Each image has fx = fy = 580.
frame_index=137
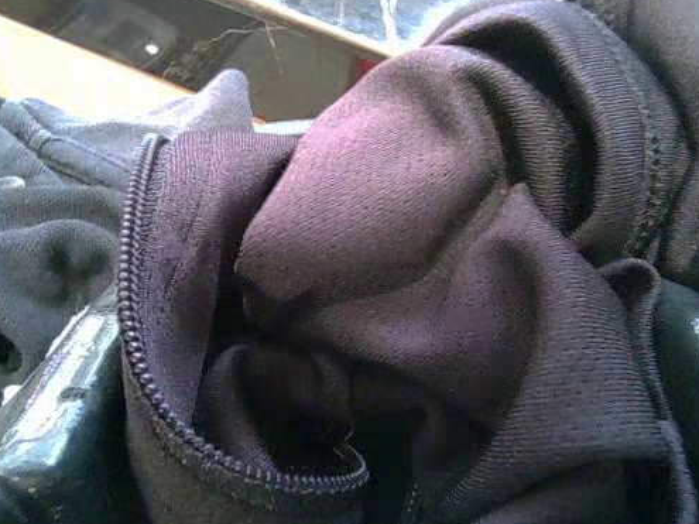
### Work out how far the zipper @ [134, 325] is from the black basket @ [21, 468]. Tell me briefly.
Estimated: 0.017 m.

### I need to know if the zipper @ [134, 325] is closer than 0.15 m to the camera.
Yes.

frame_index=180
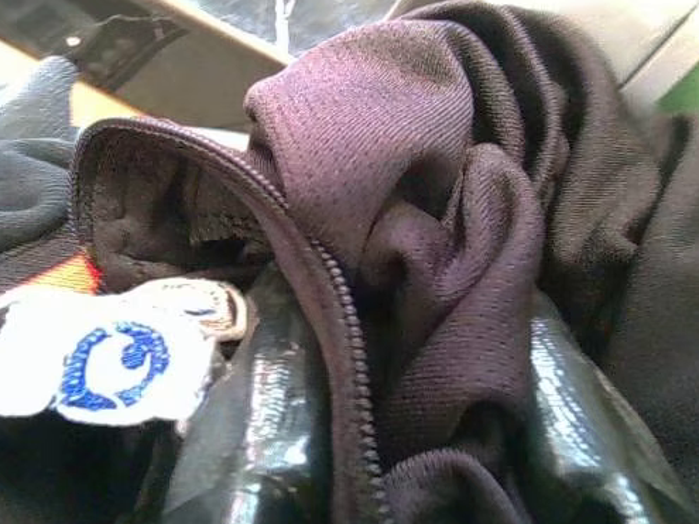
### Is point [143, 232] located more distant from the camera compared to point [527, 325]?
Yes.

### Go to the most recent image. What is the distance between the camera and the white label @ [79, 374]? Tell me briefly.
Roughly 0.070 m from the viewpoint.

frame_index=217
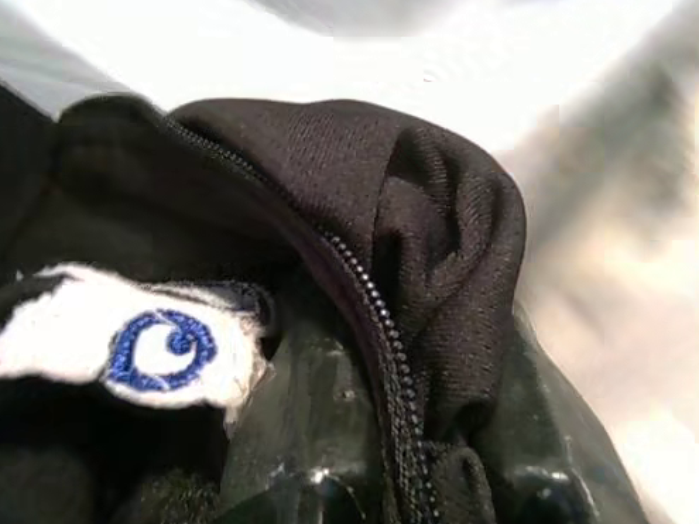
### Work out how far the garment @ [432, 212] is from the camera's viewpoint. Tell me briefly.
Its depth is about 0.078 m.

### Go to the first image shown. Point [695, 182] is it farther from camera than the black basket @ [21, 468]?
Yes.

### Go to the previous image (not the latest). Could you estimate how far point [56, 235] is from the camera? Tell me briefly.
Somewhere near 0.112 m.

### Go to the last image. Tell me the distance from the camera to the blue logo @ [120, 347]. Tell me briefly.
It's 0.075 m away.

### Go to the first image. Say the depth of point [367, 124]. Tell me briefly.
I'd say 0.081 m.

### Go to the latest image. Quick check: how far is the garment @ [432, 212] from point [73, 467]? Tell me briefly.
~0.060 m

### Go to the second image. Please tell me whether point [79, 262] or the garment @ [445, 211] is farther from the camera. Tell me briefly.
That would be point [79, 262].

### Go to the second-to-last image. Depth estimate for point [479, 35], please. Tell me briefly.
0.095 m.

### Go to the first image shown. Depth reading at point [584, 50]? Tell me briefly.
0.079 m, roughly.

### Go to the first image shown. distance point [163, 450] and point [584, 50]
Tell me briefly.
It's about 0.074 m.

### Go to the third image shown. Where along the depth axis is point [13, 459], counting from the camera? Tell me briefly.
It's roughly 0.075 m from the lens.

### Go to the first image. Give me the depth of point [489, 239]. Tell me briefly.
0.077 m, roughly.

